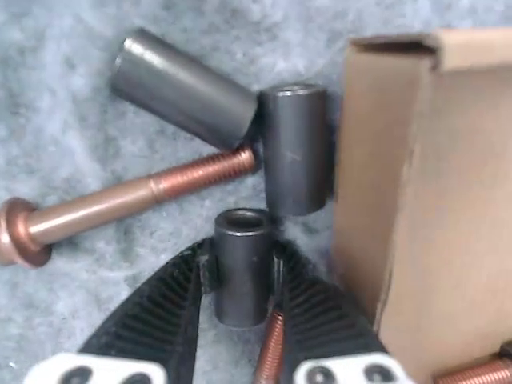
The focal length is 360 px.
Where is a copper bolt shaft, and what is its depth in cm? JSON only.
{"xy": [271, 355], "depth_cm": 13.2}
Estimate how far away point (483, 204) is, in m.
0.124
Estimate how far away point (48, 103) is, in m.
0.104
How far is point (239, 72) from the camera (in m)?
0.110
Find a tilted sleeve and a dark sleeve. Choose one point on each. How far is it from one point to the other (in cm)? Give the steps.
Tilted sleeve: at (182, 89), depth ~ 9.8 cm
Dark sleeve: at (242, 241), depth ~ 10.5 cm
Gap in the image plane ~ 4.5 cm
Depth gap = 10.5 - 9.8 = 0.7 cm
Total distance = sqrt(gap in the image plane**2 + depth gap**2) = sqrt(4.5**2 + 0.7**2) = 4.6 cm
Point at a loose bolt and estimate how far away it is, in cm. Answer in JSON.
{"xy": [129, 201], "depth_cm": 11.2}
